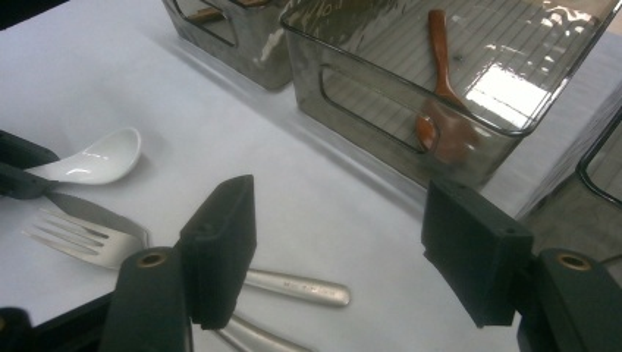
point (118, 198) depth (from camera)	230 mm
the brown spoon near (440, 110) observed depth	157 mm
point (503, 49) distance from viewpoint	279 mm
